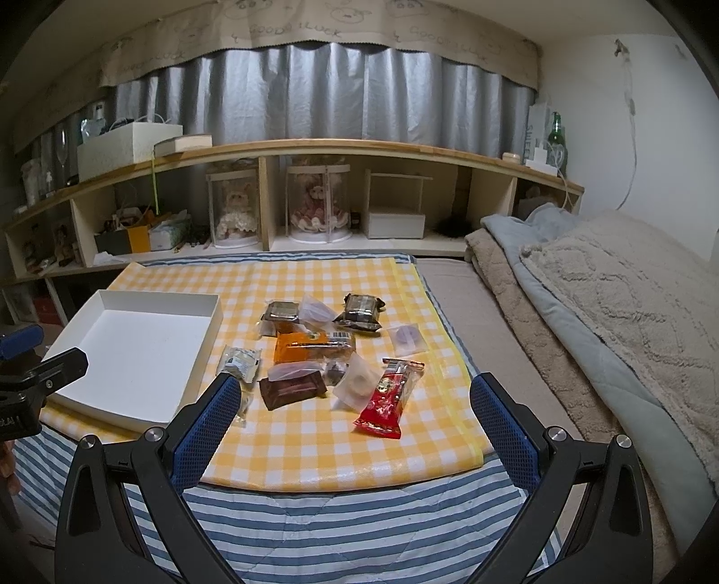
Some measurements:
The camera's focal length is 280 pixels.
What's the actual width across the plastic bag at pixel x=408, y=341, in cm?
Close to 5.2 cm.
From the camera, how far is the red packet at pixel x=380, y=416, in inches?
It's 12.4 in away.
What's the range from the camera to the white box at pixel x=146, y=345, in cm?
The depth is 38.0 cm.
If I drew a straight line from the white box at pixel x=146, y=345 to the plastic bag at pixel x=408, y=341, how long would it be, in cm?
It's about 45.6 cm.
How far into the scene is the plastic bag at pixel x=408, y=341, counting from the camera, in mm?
It's 444 mm away.
